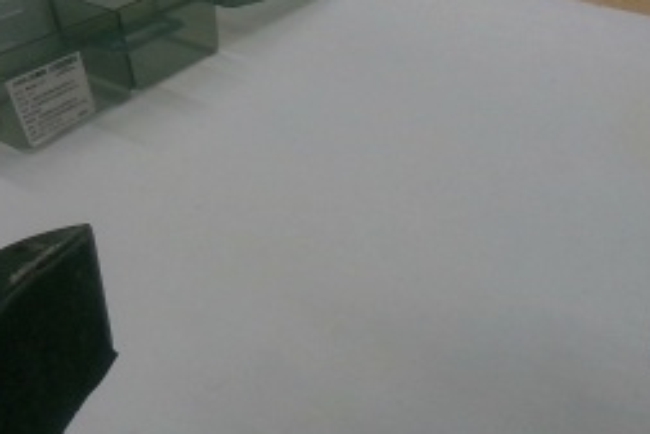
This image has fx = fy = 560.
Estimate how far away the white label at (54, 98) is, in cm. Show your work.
Actual size ≈ 3.2 cm
Edge pixels: (19, 114), (88, 85)
Size in the image = sqrt((88 - 19)^2 + (114 - 85)^2) = 75 px
Distance = focal length * actual size / size in the image = 560 * 3.2 / 75 = 23.9 cm
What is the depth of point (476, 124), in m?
0.261
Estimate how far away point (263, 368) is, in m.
0.162
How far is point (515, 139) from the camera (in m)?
0.251
